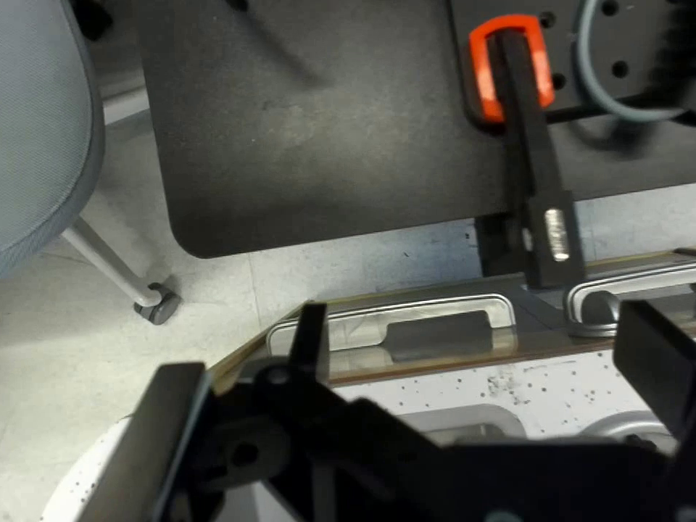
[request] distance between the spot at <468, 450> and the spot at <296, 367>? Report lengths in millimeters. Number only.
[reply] 44
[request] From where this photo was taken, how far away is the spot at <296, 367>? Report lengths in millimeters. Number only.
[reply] 118
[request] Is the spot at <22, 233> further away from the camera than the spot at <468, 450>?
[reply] Yep.
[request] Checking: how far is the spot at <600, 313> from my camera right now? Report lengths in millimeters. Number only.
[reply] 463
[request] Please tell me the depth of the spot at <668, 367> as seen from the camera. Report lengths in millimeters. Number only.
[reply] 128
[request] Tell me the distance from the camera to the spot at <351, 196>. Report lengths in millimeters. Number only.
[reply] 230
